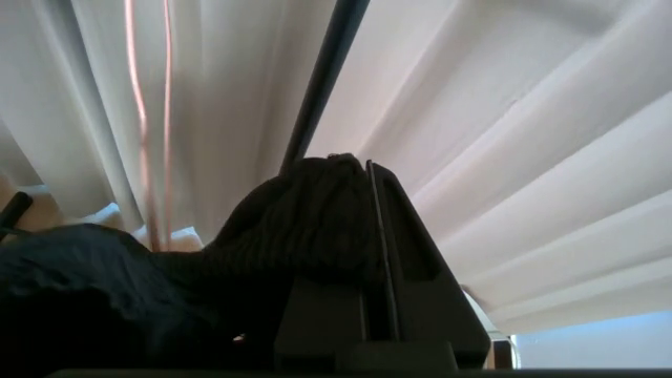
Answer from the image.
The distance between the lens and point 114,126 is 70 centimetres.
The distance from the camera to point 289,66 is 57 centimetres.
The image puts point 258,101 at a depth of 66 centimetres.
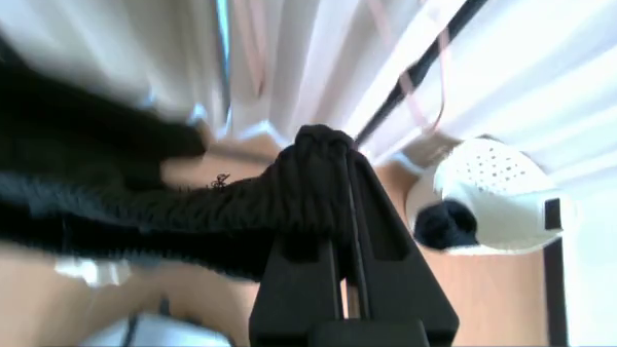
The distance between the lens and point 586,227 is 128 centimetres.
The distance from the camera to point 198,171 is 126 centimetres.
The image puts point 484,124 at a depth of 100 centimetres.
